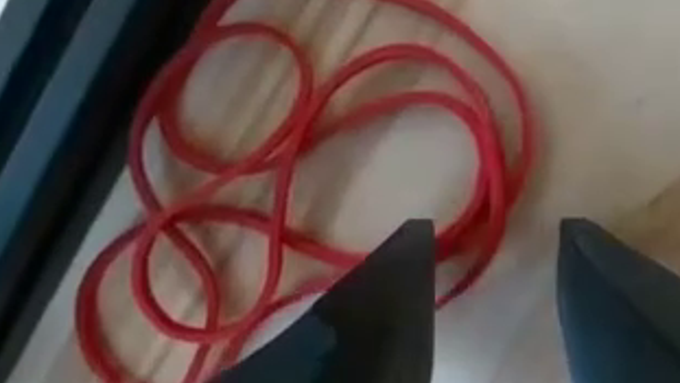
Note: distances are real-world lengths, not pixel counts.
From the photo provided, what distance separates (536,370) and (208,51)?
2.90 inches

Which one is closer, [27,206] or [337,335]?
[337,335]

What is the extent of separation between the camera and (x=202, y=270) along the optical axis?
125 mm

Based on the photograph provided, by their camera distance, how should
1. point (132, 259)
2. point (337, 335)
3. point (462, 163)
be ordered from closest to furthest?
1. point (337, 335)
2. point (462, 163)
3. point (132, 259)

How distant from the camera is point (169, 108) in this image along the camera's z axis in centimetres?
12.4

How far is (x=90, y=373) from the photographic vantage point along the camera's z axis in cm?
13.8

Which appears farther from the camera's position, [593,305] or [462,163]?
[462,163]

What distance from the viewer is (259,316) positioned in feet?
0.406

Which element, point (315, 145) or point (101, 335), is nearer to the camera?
point (315, 145)

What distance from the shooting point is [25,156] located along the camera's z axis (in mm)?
117

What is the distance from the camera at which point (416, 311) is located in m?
0.081

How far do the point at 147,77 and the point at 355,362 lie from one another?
7.3 centimetres

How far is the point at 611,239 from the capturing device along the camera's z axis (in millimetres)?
94

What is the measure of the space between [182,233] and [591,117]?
0.233ft

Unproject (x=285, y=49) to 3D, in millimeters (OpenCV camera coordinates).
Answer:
(-9, -23, 116)

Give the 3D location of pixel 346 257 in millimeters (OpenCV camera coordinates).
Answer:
(1, 10, 116)

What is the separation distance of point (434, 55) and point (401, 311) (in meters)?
0.045

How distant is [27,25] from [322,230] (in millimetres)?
54

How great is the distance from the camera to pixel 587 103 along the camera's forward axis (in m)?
0.100

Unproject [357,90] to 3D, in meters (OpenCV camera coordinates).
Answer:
(0.003, -0.016, 0.113)

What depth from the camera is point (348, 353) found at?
0.218 ft

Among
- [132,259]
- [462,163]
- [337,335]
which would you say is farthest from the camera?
[132,259]

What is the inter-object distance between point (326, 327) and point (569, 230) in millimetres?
44
